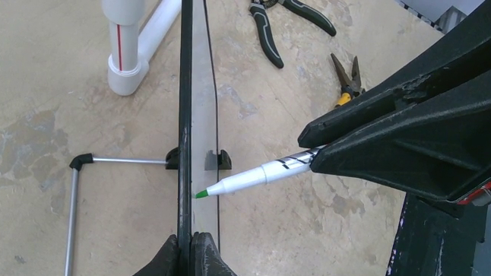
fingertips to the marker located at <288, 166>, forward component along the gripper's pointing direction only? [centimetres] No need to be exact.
Approximately 3 cm.
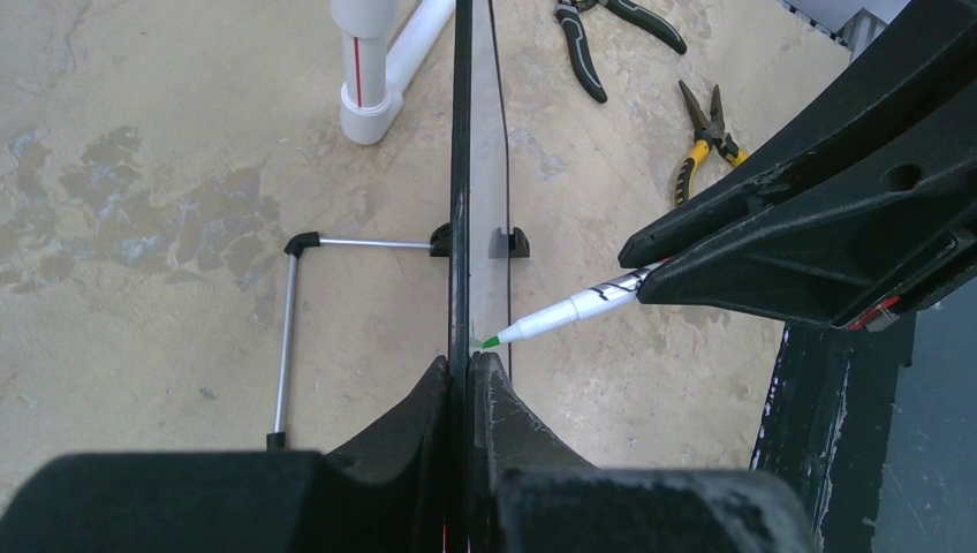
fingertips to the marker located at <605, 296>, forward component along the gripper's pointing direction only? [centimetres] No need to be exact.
Approximately 3 cm.
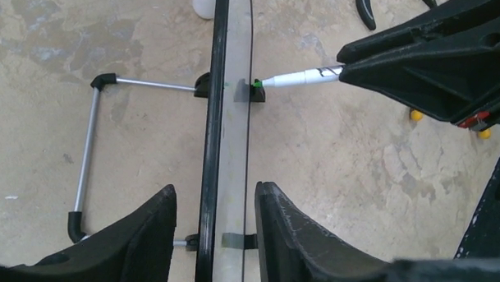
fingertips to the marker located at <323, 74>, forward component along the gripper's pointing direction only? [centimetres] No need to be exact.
Approximately 10 cm.
